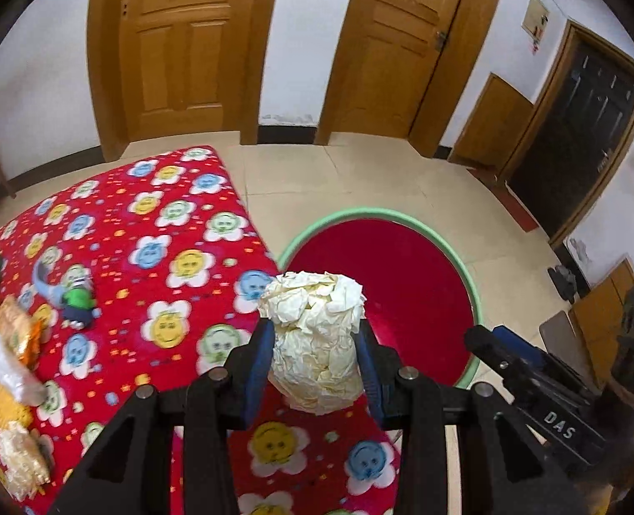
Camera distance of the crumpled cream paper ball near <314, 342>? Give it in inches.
4.3 inches.
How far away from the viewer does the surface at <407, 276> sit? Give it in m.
Estimated at 0.359 metres.
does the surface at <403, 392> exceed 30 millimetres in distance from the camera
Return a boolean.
True
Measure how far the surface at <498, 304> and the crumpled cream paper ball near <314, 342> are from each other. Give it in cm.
They're about 124.3 centimetres apart.
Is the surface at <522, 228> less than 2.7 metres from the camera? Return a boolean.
True
